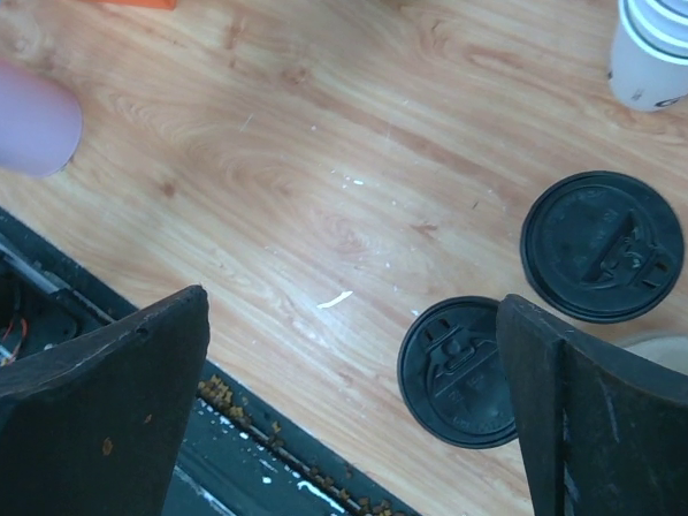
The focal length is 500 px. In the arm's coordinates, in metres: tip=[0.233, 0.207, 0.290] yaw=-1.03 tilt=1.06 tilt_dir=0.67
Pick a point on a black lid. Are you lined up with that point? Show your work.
Black lid: pixel (601, 230)
Spot straight below the gripper: (427, 311)
Error right in the picture ≈ 0.102 m
Error up in the picture ≈ 0.044 m
Picture right, in the arm's axes = (cos(yaw), sin(yaw)) = (cos(-1.03), sin(-1.03)) = (0.515, -0.857)
Picture up, in the arm's axes = (-sin(yaw), cos(yaw)) = (0.857, 0.515)
Move = error right × picture right + error up × picture up = 0.102 × (0.515, -0.857) + 0.044 × (0.857, 0.515) = (0.090, -0.065) m
Goal = tip + move = (0.233, 0.207) + (0.090, -0.065) = (0.323, 0.142) m
Distance to move = √(0.090² + (-0.065)²) = 0.111 m
Lined up (within 0.02 m)? 0.111 ≥ 0.02, so no
